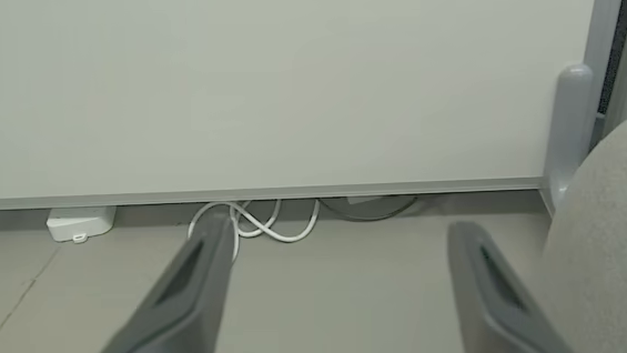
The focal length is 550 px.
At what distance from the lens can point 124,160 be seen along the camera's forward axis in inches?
30.47

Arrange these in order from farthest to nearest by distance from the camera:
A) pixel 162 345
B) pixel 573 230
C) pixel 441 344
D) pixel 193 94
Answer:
pixel 193 94, pixel 441 344, pixel 573 230, pixel 162 345

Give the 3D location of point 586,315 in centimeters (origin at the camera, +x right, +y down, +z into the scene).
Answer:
(17.1, 8.7, 32.6)

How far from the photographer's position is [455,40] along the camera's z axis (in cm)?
62.0

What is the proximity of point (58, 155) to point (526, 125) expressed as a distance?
63.7 cm

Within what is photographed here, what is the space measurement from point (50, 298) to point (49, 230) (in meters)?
0.14

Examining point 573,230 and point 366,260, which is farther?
point 366,260

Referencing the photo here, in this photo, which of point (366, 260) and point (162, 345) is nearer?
point (162, 345)

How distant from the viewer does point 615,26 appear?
0.59 metres

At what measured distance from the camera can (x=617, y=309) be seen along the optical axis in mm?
291

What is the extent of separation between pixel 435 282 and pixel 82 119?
20.19 inches

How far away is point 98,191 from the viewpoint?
2.667ft

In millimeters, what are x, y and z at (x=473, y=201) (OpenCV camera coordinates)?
(243, 38, 815)

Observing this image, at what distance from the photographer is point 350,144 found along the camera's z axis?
2.357 ft

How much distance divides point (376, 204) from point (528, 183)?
0.743ft

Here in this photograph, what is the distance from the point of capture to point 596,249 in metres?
0.33

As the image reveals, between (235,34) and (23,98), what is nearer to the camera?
(235,34)

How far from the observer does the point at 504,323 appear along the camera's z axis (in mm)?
75

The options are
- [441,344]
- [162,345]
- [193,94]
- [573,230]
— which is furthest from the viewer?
[193,94]

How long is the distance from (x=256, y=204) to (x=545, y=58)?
0.47 meters

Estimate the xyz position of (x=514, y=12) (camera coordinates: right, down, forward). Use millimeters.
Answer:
(220, -180, 592)

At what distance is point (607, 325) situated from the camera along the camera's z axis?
0.974ft

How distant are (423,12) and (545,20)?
0.445 ft
